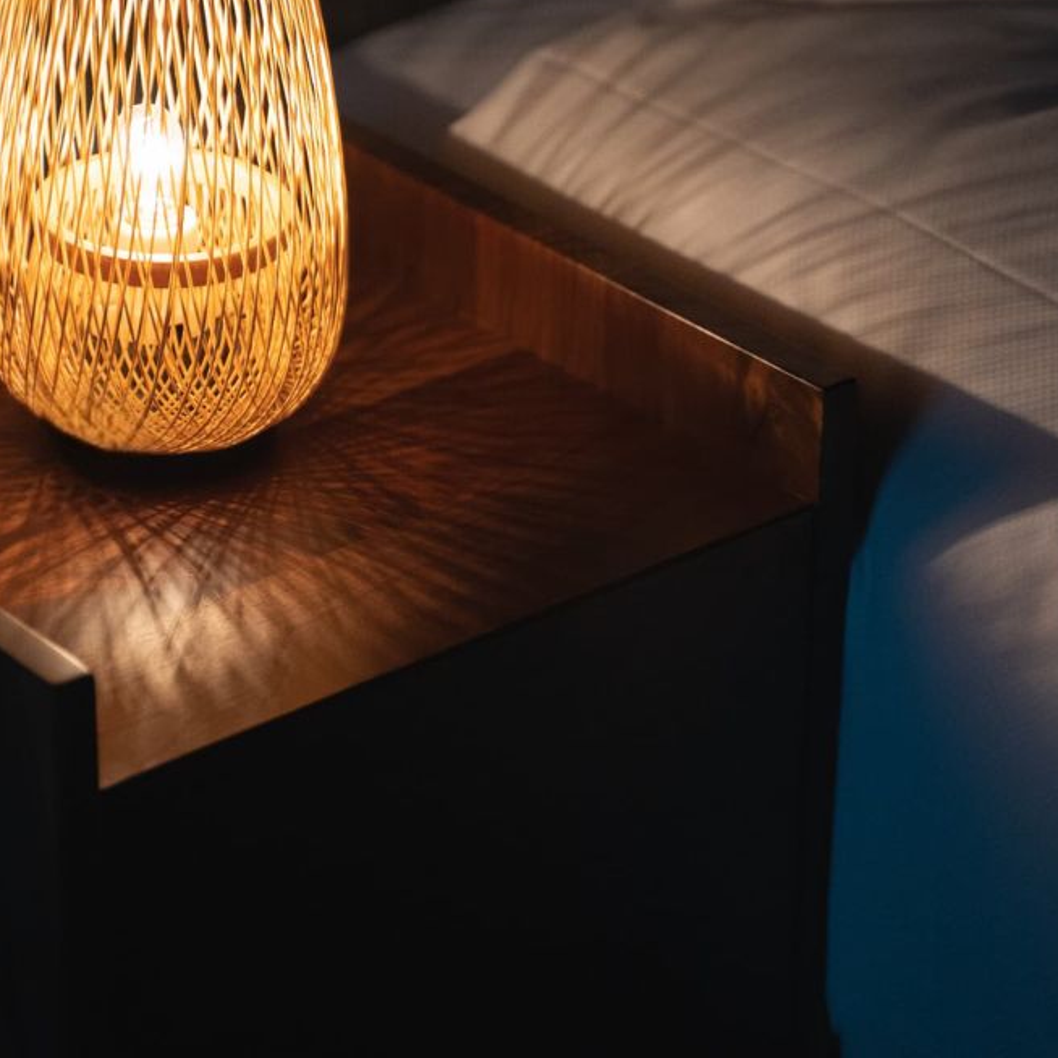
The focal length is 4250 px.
Operator: Give the depth of the wooden table top located at (279,513) relative to the camera. Round it. Say it as you would aloud.
Robot: one hundred seventy-four centimetres
Operator: How far from the glowing light bulb located at (156,177) is the wooden table top located at (279,513)? Round it. Say it as you would aloud.
Robot: fifteen centimetres
Operator: Depth reading at the woven bamboo lamp located at (157,133)? Round it. Say it as you would aloud.
Robot: one hundred sixty-nine centimetres
Operator: What distance separates the spot at (214,270) from the camera? Round it. Say it as you would aloud.
Robot: one hundred seventy centimetres
Operator: Find the depth of the glowing light bulb located at (156,177). Round it. Say it as you would aloud.
Robot: one hundred seventy centimetres
Operator: The woven bamboo lamp located at (157,133) is how far from the spot at (356,579)? Round it. Say it as you would aloud.
Robot: nineteen centimetres
